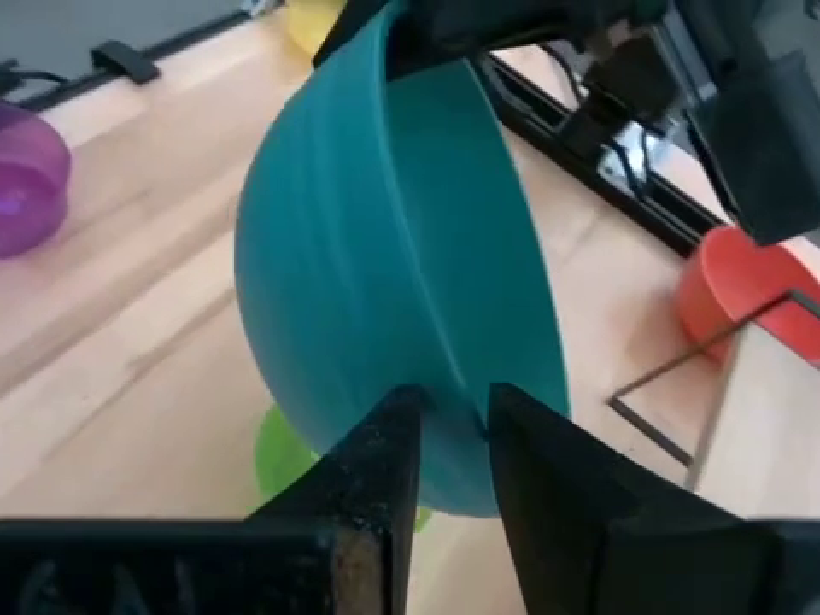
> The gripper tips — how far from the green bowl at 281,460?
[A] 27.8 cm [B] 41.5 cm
[A]
